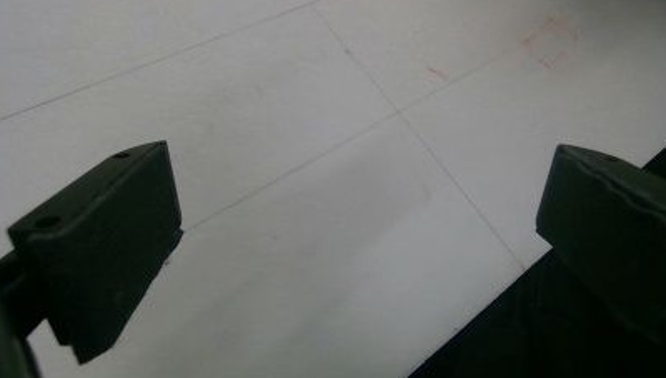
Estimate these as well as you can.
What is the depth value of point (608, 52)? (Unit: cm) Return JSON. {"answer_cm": 25.5}
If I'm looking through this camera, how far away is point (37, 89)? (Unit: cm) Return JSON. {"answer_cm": 17.5}
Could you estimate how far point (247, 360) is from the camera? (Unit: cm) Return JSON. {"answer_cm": 14.6}
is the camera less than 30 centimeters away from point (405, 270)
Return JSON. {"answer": true}
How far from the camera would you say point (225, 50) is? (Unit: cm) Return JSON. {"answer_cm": 20.2}
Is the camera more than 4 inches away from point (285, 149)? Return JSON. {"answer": true}
